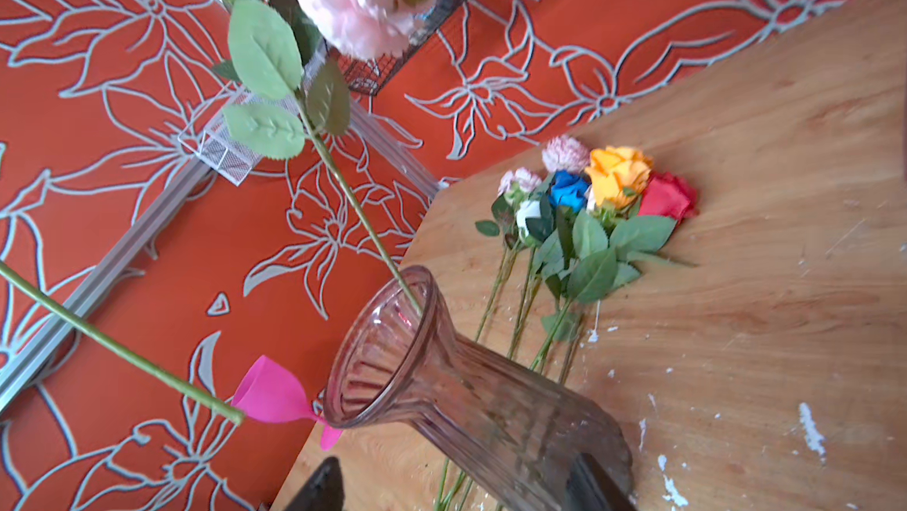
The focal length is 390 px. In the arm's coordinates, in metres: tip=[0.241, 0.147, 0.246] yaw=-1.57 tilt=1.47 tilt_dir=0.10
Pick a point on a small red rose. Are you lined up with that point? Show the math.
Small red rose: pixel (670, 197)
Going straight down, the gripper lands: below the picture
Error right in the picture: about 0.091 m
Error up in the picture: about 0.279 m
Picture right, in the arm's axes = (cos(yaw), sin(yaw)) = (cos(-1.57), sin(-1.57)) = (0.001, -1.000)
Picture up, in the arm's axes = (-sin(yaw), cos(yaw)) = (1.000, 0.001)
Move = error right * picture right + error up * picture up = 0.091 * (0.001, -1.000) + 0.279 * (1.000, 0.001) = (0.279, -0.091) m
Goal = tip + move = (0.241, 0.147) + (0.279, -0.091) = (0.520, 0.056) m
Length of the move = sqrt(0.279^2 + (-0.091)^2) = 0.293 m
Lined up (within 0.02 m)? 0.293 >= 0.02, so no
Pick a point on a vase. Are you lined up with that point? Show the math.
Vase: pixel (508, 423)
Going straight down, the gripper lands: below the picture
Error right in the picture: about -0.064 m
Error up in the picture: about 0.092 m
Picture right, in the arm's axes = (cos(yaw), sin(yaw)) = (cos(-1.57), sin(-1.57)) = (0.001, -1.000)
Picture up, in the arm's axes = (-sin(yaw), cos(yaw)) = (1.000, 0.001)
Move = error right * picture right + error up * picture up = -0.064 * (0.001, -1.000) + 0.092 * (1.000, 0.001) = (0.092, 0.064) m
Goal = tip + move = (0.241, 0.147) + (0.092, 0.064) = (0.333, 0.211) m
Length of the move = sqrt(0.092^2 + 0.064^2) = 0.112 m
Lined up (within 0.02 m)? 0.112 >= 0.02, so no
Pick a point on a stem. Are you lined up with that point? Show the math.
Stem: pixel (315, 137)
Going straight down, the gripper lands: below the picture
Error right in the picture: about -0.055 m
Error up in the picture: about 0.190 m
Picture right, in the arm's axes = (cos(yaw), sin(yaw)) = (cos(-1.57), sin(-1.57)) = (0.001, -1.000)
Picture up, in the arm's axes = (-sin(yaw), cos(yaw)) = (1.000, 0.001)
Move = error right * picture right + error up * picture up = -0.055 * (0.001, -1.000) + 0.190 * (1.000, 0.001) = (0.190, 0.055) m
Goal = tip + move = (0.241, 0.147) + (0.190, 0.055) = (0.431, 0.202) m
Length of the move = sqrt(0.190^2 + 0.055^2) = 0.198 m
Lined up (within 0.02 m)? 0.198 >= 0.02, so no
